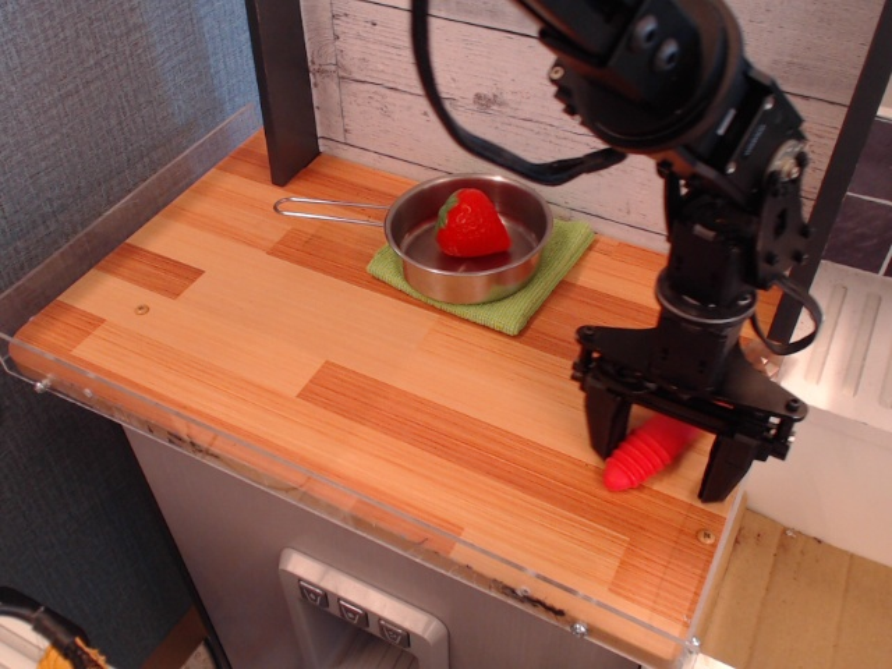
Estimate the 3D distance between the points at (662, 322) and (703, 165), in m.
0.100
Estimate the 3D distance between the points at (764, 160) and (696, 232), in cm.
4.9
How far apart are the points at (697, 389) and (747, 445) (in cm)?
3.2
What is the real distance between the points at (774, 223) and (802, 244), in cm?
3.9
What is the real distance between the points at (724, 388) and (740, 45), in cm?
17.7
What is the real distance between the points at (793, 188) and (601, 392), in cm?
13.5
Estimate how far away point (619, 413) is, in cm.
41.2
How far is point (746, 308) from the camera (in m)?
0.340
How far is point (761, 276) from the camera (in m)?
0.323
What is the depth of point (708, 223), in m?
0.325
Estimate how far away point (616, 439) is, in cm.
42.7
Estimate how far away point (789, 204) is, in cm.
30.6
